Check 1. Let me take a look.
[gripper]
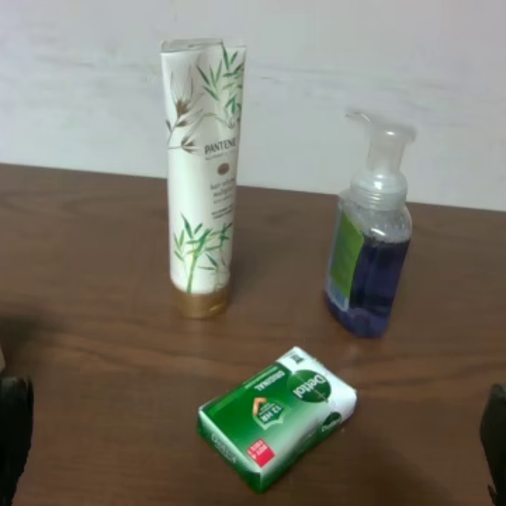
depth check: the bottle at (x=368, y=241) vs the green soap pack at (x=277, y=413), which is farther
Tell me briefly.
The bottle is more distant.
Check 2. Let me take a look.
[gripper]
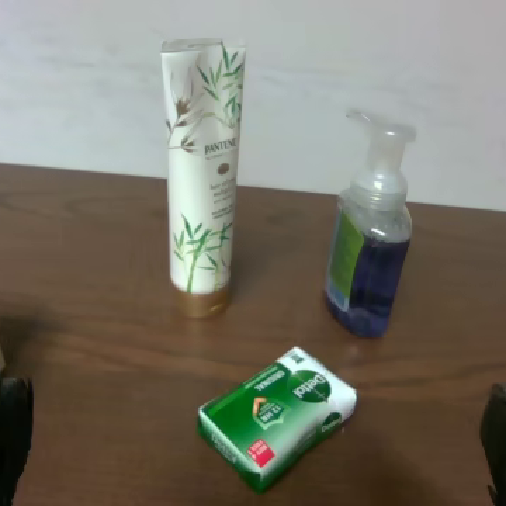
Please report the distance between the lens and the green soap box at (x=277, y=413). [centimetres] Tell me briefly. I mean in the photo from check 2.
Approximately 26.5 centimeters.
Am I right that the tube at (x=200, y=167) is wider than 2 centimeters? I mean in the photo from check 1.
Yes
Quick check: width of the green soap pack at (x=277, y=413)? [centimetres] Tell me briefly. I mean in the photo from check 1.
My estimate is 5.3 centimeters.
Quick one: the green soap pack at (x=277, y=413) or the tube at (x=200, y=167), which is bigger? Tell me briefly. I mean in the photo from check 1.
The tube, I'd say.
